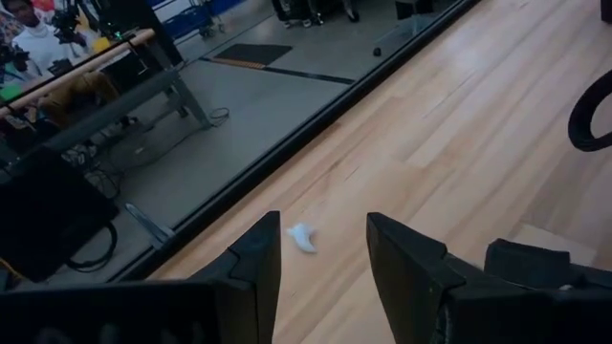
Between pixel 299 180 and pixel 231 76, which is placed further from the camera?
pixel 231 76

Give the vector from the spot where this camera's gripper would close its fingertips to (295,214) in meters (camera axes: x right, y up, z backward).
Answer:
(-0.023, -0.022, -0.210)

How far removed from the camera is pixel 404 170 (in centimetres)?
31.3

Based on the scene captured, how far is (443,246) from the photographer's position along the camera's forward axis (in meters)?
0.08

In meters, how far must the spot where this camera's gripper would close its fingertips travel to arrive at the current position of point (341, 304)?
0.15

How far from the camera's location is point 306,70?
9.144ft

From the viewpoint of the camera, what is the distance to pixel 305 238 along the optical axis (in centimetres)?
29.0

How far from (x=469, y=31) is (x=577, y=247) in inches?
16.02

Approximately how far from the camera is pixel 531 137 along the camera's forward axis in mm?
289

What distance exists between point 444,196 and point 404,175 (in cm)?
4.7

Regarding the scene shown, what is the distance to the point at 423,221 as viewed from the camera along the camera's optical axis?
0.862ft

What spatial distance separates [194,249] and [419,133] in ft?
0.91

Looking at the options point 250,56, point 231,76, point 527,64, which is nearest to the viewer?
point 527,64

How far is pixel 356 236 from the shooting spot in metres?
0.27

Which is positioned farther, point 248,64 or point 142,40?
point 248,64

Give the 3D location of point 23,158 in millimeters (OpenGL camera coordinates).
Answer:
(-1606, 94, -1730)

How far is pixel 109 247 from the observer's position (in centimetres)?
179.1

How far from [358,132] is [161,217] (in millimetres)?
1764

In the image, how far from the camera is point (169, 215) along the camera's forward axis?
6.028 ft

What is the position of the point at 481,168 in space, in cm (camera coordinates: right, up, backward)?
(15.9, 0.6, -28.2)

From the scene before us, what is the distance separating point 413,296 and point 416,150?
275mm

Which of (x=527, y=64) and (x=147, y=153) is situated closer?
(x=527, y=64)

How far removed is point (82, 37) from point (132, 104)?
0.56 meters

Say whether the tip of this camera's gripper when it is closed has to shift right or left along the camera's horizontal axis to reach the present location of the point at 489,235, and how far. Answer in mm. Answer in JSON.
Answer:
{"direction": "right", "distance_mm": 127}

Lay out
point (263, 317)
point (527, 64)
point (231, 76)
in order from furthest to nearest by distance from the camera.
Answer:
point (231, 76) > point (527, 64) > point (263, 317)

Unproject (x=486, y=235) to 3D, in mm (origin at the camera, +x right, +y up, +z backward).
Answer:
(135, -46, -233)

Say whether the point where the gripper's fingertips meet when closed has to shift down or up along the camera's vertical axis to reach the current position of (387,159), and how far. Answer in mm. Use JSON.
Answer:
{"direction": "up", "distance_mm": 36}
